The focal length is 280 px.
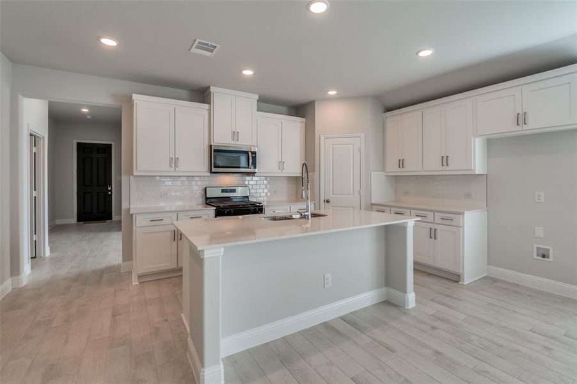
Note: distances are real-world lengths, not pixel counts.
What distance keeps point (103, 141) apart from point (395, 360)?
8.83m

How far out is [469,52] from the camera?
2975mm

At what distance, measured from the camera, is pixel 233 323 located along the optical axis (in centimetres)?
211

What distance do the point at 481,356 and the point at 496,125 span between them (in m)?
2.60

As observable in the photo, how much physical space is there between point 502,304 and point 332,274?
1.81 metres

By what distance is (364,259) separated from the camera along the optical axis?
2.85m

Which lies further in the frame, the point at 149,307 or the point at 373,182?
the point at 373,182

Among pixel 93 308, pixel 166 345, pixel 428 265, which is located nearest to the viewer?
pixel 166 345

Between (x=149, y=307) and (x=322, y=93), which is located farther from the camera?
(x=322, y=93)

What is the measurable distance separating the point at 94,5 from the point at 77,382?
266 centimetres

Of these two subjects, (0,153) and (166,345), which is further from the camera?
(0,153)

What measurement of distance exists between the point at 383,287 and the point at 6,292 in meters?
4.10

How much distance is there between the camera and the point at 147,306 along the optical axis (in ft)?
9.43

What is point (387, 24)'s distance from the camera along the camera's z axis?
248cm

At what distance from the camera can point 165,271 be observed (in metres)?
3.69

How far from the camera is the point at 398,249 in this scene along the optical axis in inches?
114

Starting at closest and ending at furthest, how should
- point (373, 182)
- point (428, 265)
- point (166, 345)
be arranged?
point (166, 345)
point (428, 265)
point (373, 182)

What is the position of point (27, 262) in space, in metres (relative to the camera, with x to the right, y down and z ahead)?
(-3.37, 0.91, 3.67)

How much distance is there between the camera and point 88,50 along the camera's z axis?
2928 mm

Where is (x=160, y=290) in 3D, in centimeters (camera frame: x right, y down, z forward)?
(-148, 114, 328)

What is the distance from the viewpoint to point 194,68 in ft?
11.3

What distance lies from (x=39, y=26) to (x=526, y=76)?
490 cm

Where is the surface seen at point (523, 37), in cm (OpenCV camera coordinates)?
(222, -146, 268)
